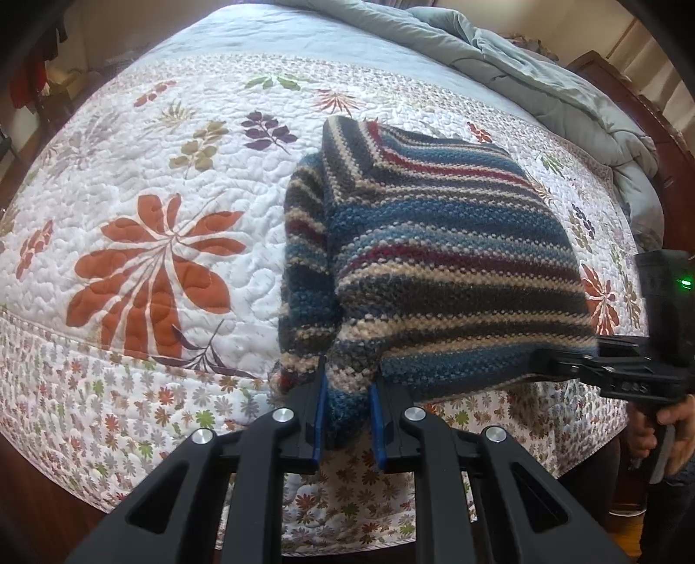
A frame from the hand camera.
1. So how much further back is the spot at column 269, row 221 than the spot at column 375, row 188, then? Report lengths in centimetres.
8.7
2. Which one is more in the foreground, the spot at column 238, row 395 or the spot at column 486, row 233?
spot at column 486, row 233
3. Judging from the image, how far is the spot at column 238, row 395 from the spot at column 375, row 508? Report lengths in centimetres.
13.6
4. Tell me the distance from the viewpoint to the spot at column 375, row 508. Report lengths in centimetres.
15.5
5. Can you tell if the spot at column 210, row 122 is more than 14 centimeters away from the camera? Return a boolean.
true
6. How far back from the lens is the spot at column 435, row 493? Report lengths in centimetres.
4.5
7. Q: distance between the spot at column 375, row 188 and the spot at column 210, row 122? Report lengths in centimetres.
27.9
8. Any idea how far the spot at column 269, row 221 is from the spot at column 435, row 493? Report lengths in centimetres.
22.5
